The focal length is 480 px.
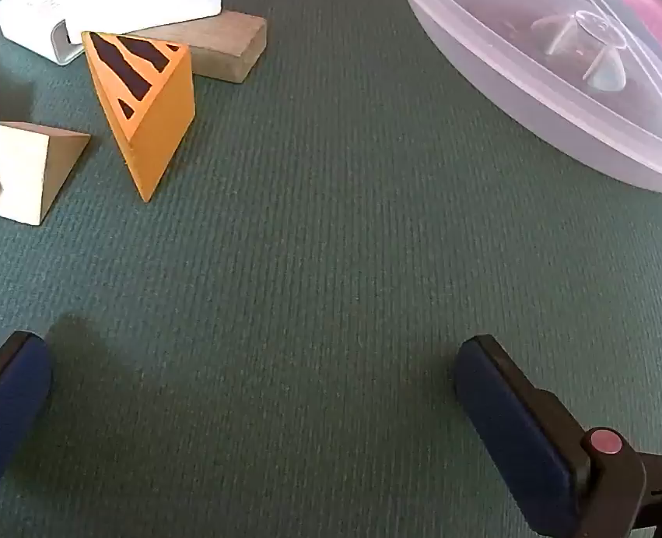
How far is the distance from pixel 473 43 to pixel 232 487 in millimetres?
144

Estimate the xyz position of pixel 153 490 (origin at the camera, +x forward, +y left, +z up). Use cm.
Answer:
(9.6, 3.8, -5.2)

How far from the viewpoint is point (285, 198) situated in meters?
0.14

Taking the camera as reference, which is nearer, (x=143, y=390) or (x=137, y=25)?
(x=143, y=390)

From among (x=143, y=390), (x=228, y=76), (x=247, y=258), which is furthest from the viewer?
(x=228, y=76)

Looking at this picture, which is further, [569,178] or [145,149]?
[569,178]

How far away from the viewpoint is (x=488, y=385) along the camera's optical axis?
9.8 centimetres

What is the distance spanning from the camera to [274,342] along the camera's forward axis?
0.12 m

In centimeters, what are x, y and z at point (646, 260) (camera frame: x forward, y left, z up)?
(15.0, -11.8, -0.2)

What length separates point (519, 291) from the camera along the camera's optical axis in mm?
136

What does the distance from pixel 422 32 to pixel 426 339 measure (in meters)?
0.14

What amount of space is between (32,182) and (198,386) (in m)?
0.08

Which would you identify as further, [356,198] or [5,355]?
[356,198]

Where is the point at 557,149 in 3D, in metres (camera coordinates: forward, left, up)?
(0.170, -0.090, 0.043)

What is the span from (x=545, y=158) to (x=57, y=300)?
17.1 cm

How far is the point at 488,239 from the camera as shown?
14.4 cm

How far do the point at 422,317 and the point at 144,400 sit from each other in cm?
7.4

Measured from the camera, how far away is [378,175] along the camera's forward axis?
150 millimetres

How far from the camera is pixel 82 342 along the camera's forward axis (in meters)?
0.11

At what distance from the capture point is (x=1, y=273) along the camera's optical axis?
114 mm

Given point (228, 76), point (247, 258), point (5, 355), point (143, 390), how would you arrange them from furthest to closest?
point (228, 76) → point (247, 258) → point (143, 390) → point (5, 355)

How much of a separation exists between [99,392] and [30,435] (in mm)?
22

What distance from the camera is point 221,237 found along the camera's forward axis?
0.13 m
